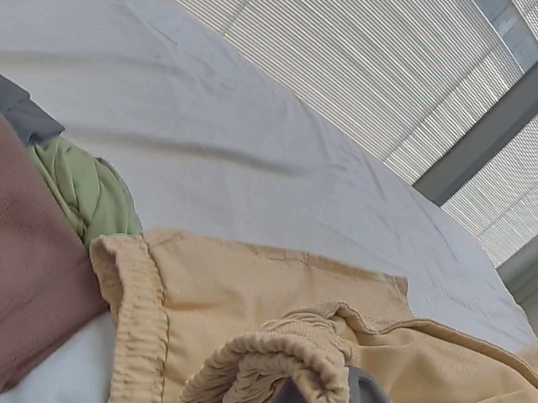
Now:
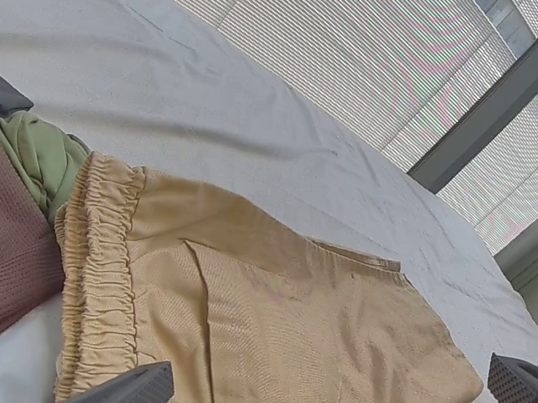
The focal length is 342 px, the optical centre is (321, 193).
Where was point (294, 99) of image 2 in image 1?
[304, 111]
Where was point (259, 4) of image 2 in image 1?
[271, 15]
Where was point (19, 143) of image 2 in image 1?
[57, 171]
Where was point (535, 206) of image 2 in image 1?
out of view
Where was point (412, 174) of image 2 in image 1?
[417, 186]
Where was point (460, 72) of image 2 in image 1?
[465, 81]
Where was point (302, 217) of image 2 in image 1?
[314, 233]
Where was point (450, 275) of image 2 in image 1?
[454, 287]
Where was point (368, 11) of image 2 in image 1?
[378, 24]
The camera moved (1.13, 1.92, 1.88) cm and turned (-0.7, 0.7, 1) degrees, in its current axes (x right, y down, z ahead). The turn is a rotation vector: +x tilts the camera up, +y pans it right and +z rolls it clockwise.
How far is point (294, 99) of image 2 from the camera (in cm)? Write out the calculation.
Same point in image 1: (304, 111)
Lens distortion: small
Without the rotation = (304, 111) rotated by (0.7, -0.7, -1) degrees = (298, 107)
Parallax in y = 107 - 99 = 8 px, too small to triangulate
Depth by eye ≈ 95.1 cm
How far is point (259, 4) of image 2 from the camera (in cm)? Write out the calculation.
Same point in image 1: (271, 15)
Lens distortion: too large to triangulate
Depth by eye ≈ 100.3 cm
